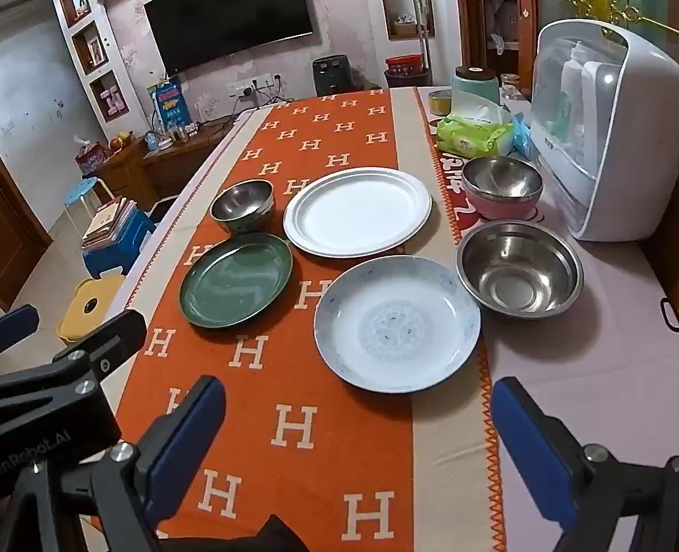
Operator: Could you estimate how far the white dish cabinet is from the camera, in cm? Return JSON.
Robot: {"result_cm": 27.0}
Operator: Give the pixel coordinates of the pale blue patterned plate. Return JSON.
Robot: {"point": [397, 323]}
Operator: Depth of the point at [390, 158] from the viewer, in cm? Return JSON.
Robot: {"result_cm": 64.4}
Operator: Locate a small steel bowl with one point. Return JSON.
Robot: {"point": [242, 204]}
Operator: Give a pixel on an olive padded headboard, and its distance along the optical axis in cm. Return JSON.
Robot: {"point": null, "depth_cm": null}
Operator: Find a large steel bowl and give the pixel. Return JSON.
Robot: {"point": [520, 268]}
